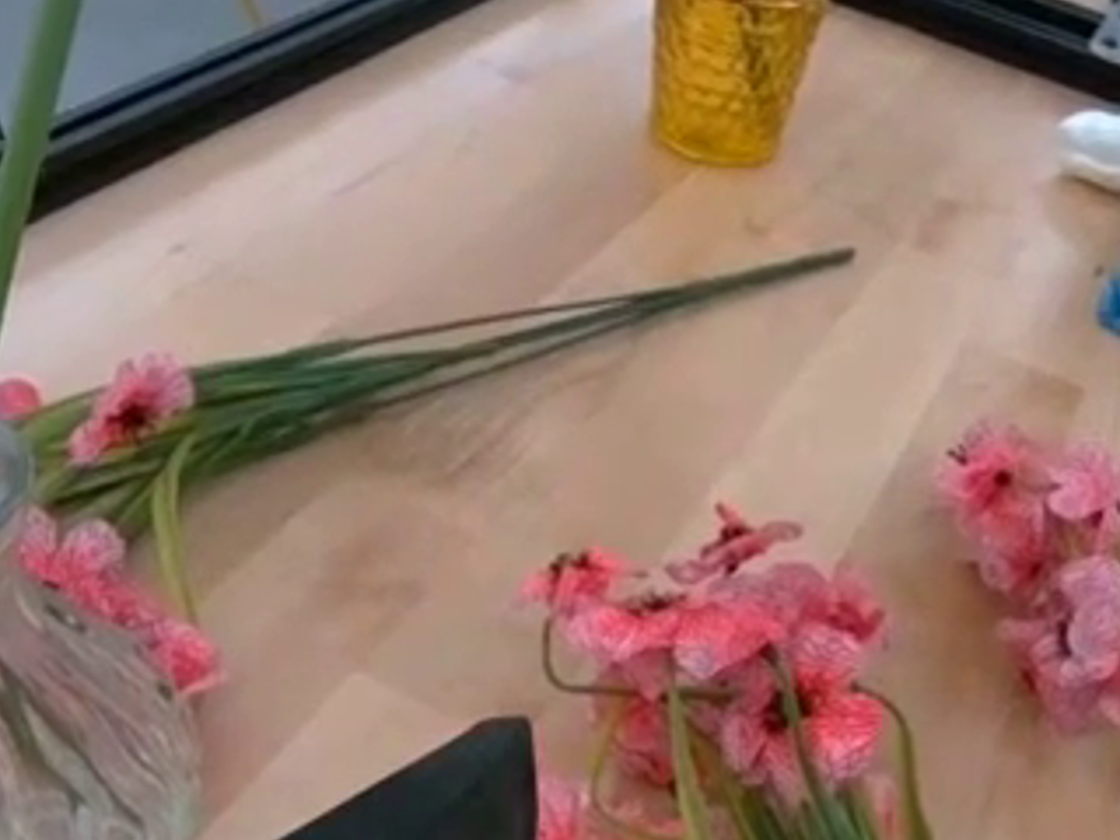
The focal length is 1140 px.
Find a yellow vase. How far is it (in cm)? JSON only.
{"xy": [740, 43], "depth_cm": 46.3}
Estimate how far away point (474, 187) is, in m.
0.451
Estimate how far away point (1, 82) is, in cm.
203.5
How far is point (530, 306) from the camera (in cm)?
40.4
